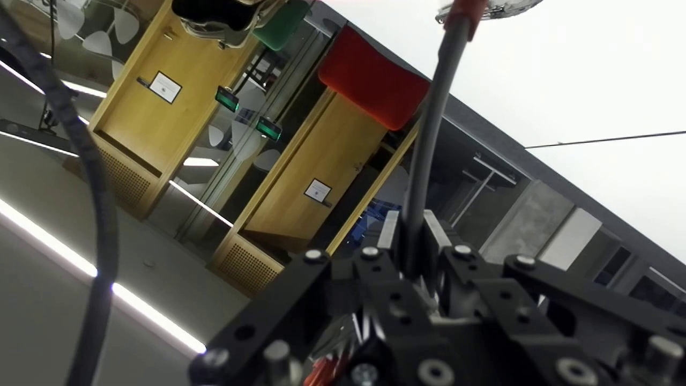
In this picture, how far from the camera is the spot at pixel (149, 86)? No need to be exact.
405 cm

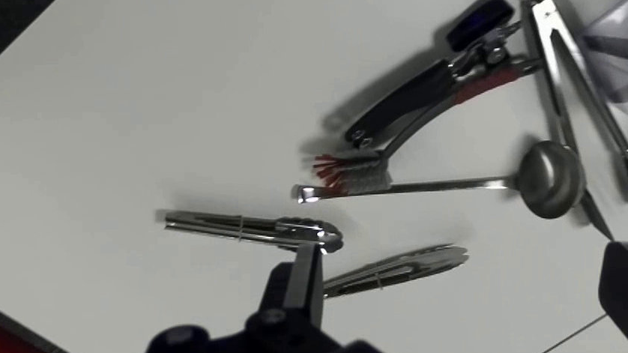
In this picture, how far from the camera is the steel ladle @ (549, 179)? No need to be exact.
56 cm

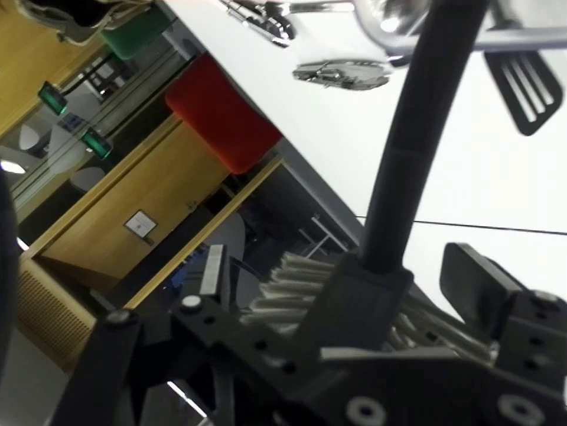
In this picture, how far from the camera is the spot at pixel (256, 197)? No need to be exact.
504 cm

